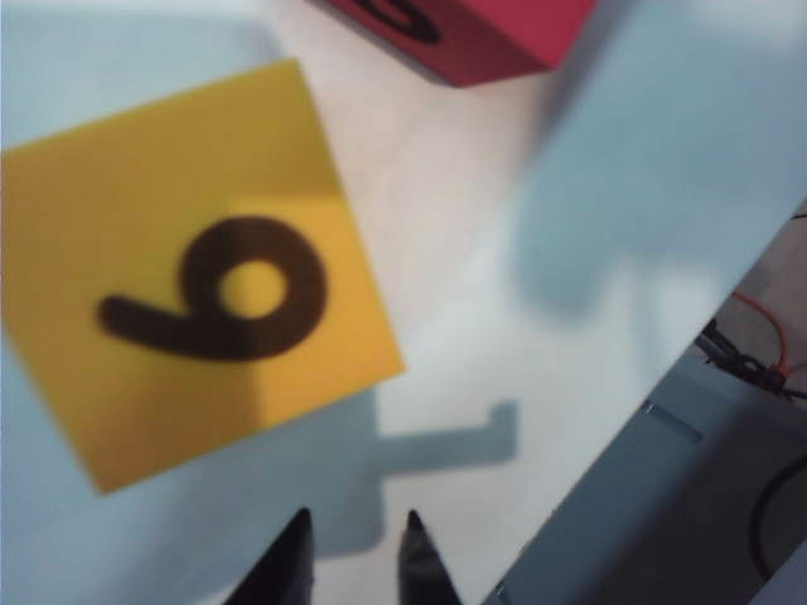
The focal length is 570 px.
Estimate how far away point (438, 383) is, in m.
0.153
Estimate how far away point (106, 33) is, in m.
0.115
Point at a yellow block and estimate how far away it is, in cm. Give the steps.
Pixel: (192, 301)
Edges: (12, 337), (351, 218)
Size in the image = √((351 − 12)² + (337 − 218)²) = 359 px
Real size ≈ 5.0 cm
Depth = focal length × real size / size in the image = 570 × 5.0 / 359 = 7.9 cm
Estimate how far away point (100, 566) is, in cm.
14.7
